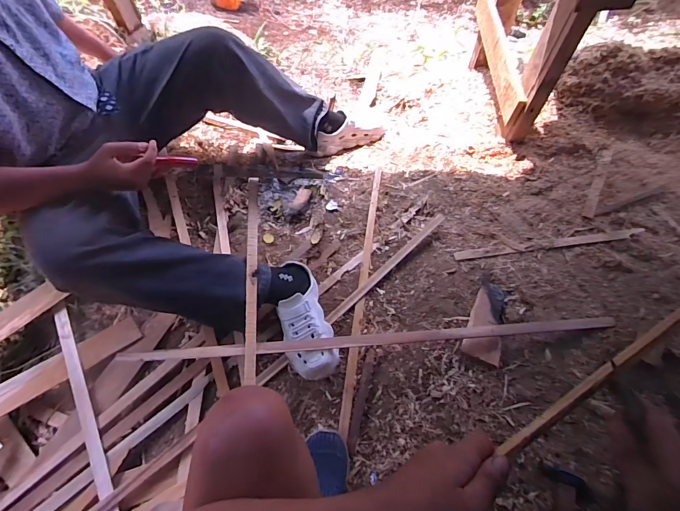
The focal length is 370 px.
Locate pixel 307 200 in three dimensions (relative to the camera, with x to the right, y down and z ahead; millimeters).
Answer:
(-94, -157, 1053)

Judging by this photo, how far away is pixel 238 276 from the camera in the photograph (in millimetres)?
753

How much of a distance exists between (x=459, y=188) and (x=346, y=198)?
33.3 centimetres

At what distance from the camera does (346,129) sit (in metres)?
1.19

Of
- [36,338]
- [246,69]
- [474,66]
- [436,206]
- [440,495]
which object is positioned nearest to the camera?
[440,495]

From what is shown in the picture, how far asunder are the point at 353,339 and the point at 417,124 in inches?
36.30

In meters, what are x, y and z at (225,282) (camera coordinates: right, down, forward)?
(-0.227, 0.053, 0.728)

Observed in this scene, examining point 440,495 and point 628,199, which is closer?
point 440,495

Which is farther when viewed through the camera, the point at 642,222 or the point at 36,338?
the point at 642,222

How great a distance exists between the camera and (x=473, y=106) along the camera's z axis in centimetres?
133.3

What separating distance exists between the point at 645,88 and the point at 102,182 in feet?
4.80

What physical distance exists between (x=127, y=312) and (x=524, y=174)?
1.13m

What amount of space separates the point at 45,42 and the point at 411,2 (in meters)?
2.38

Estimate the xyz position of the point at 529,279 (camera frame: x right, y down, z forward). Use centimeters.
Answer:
(48.2, 6.0, 93.4)

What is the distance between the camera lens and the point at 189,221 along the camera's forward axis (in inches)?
38.80

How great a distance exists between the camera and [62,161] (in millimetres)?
776

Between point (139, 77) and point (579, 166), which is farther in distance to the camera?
point (579, 166)

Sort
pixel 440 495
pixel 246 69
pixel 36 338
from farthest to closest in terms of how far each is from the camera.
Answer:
pixel 246 69
pixel 36 338
pixel 440 495

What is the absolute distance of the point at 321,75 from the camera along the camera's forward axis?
5.857 feet

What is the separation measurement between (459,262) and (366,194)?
0.32 metres

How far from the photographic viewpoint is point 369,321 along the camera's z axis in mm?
872

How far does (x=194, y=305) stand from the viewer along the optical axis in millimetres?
695

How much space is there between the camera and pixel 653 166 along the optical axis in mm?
1065
